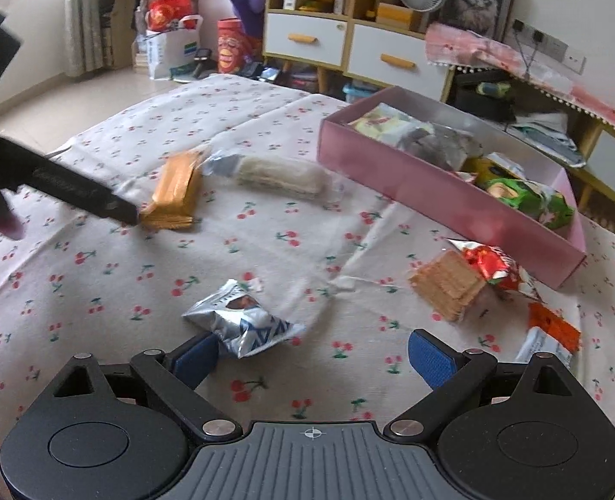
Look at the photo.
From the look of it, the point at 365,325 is 0.18 meters from the camera.
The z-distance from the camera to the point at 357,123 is 0.26 meters.
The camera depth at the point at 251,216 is 0.23 meters.
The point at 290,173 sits 0.25 meters from the camera.
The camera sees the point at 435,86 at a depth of 0.92 meters.
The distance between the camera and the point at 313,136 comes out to 0.34 meters.
